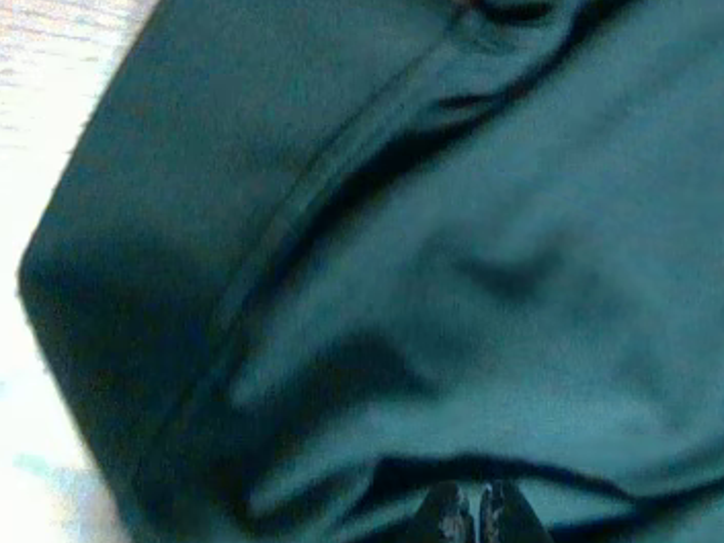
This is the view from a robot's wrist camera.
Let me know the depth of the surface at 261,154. 21.4 centimetres.
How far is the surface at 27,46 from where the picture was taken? 19.9 centimetres.
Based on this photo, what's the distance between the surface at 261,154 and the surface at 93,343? 7.8 centimetres.
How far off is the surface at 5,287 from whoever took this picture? 22.5 centimetres.
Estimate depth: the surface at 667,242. 24.5 centimetres.
